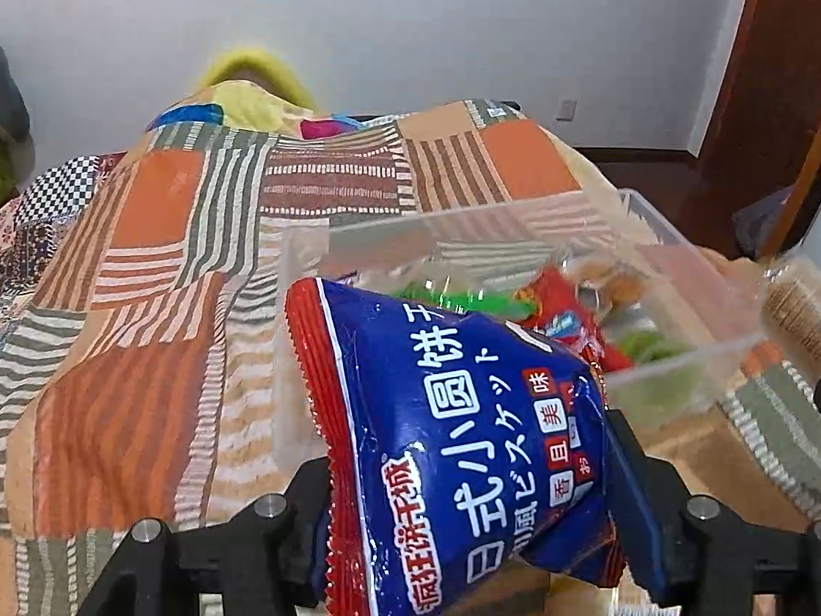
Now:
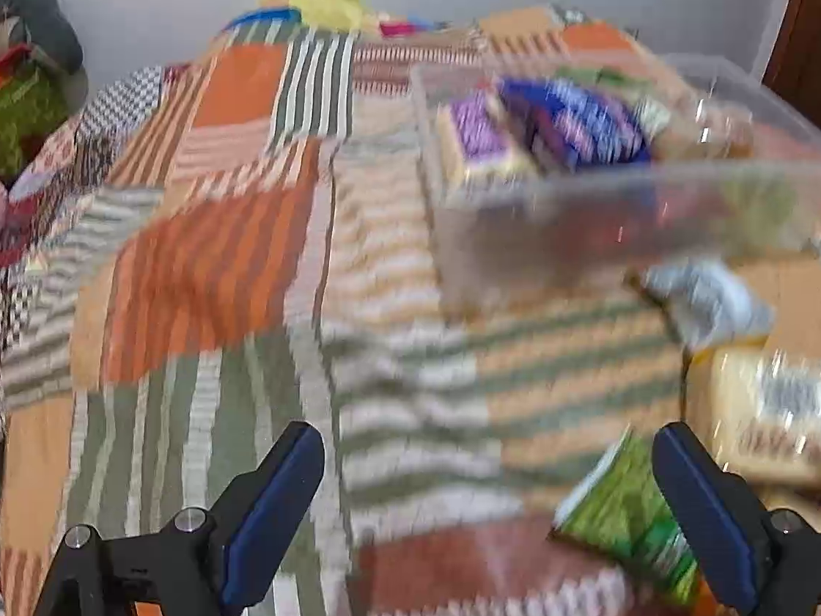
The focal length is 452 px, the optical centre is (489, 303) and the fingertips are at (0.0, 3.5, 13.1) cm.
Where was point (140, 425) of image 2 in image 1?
[72, 582]
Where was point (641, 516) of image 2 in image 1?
out of view
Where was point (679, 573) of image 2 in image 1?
out of view
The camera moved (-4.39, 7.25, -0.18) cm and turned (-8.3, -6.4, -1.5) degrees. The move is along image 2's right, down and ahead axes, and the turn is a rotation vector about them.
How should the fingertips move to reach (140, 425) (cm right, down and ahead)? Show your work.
In image 1: (72, 582)
Lens distortion: too large to triangulate
Depth by eye ≈ 19.6 cm
Right of the camera ≈ -20.2 cm
Down from the camera ≈ 7.1 cm
From the fingertips = (right, down, depth) - fingertips = (-20.2, 7.1, 19.6) - (0.0, 3.5, 13.1) = (-20.2, 3.6, 6.5) cm
Is that point where the fingertips would close? no
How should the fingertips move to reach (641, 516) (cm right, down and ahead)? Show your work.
In image 1: out of view, so can't triangulate
Depth by eye ≈ 13.2 cm
Right of the camera ≈ 5.0 cm
Down from the camera ≈ 7.1 cm
From the fingertips = (right, down, depth) - fingertips = (5.0, 7.1, 13.2) - (0.0, 3.5, 13.1) = (5.0, 3.6, 0.1) cm
Is that point where the fingertips would close? no
